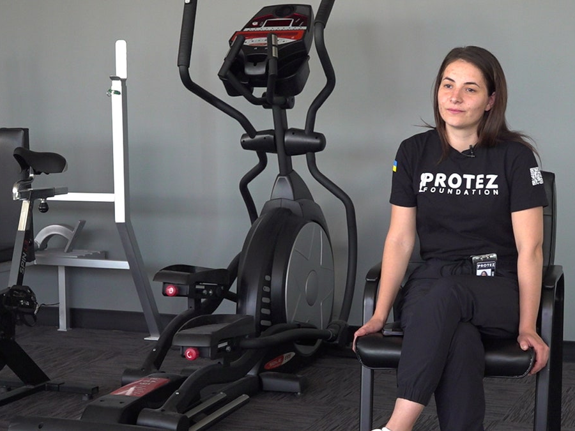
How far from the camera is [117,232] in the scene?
4337mm

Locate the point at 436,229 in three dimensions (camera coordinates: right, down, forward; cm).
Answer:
(43, 4, 233)

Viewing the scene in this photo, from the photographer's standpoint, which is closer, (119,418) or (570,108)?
(119,418)

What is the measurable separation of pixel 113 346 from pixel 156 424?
5.40 ft

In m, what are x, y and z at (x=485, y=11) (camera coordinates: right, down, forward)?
(0.89, -0.92, 3.66)

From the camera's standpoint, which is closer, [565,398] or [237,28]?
[565,398]

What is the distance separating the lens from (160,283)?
14.5ft

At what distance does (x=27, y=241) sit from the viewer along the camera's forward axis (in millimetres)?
3099

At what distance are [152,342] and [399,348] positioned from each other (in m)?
2.26

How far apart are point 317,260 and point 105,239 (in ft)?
4.70

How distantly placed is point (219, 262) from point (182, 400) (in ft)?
5.52

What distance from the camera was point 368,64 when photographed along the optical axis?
388cm

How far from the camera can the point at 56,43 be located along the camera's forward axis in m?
4.39

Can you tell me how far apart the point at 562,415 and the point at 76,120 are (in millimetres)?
2877

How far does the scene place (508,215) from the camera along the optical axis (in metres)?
2.26

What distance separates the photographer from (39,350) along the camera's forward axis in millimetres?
3921

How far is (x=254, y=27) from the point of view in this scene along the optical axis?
3.30 metres

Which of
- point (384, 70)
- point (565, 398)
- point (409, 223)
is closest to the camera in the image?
point (409, 223)

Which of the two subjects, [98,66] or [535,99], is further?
[98,66]

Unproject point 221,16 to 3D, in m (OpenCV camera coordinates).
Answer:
(-0.33, -1.00, 4.08)

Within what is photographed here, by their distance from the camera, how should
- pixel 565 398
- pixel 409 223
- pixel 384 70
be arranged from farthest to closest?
pixel 384 70 > pixel 565 398 > pixel 409 223

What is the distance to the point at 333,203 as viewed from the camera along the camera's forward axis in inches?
158

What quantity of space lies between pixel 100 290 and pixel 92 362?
2.64 feet
